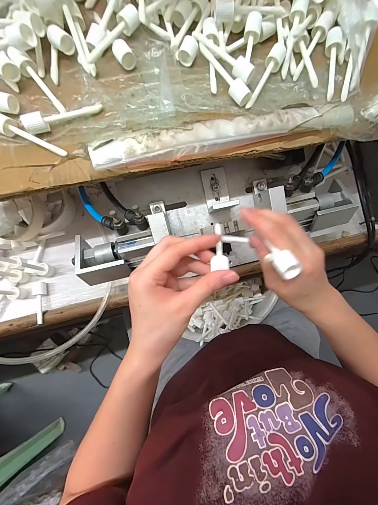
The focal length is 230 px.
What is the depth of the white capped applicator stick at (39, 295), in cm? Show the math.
Endpoints: (39, 281), (39, 325)
Actual size: about 6.9 cm
Apparent size = 325 - 281 = 44 px
Depth = focal length * actual size / apparent size = 230 * 6.9 / 44 = 36.1 cm
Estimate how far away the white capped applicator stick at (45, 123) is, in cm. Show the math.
Endpoints: (21, 125), (103, 109)
Actual size: about 9.1 cm
Apparent size = sqrt((103 - 21)^2 + (125 - 109)^2) = 84 px
Depth = focal length * actual size / apparent size = 230 * 9.1 / 84 = 24.9 cm
